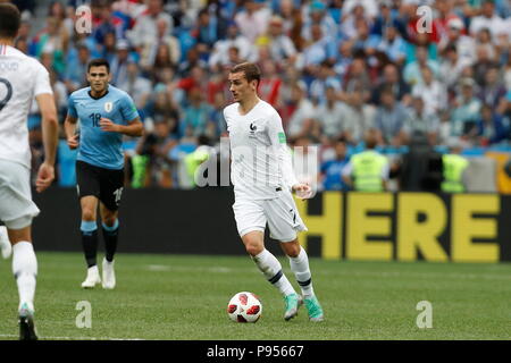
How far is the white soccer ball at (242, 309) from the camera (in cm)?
1079.7
